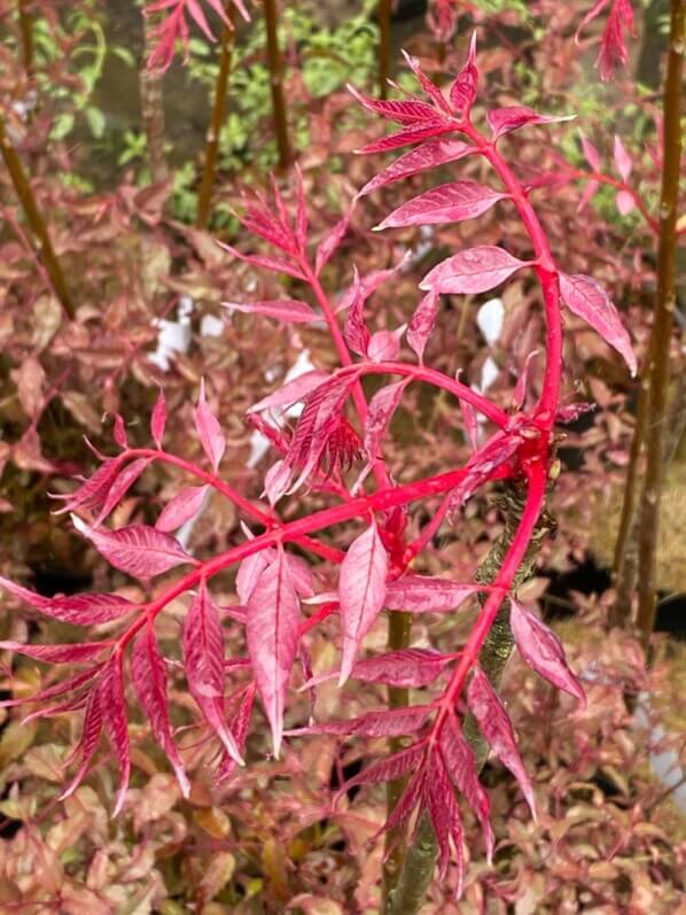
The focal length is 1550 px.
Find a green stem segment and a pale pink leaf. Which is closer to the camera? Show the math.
Green stem segment: pixel (494, 672), depth ≈ 74.0 cm
Pale pink leaf: pixel (274, 638), depth ≈ 59.0 cm
Depths: 59.0 < 74.0
Answer: pale pink leaf
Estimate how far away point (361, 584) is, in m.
0.602
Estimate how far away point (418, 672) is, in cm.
63.4
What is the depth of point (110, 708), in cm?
60.4
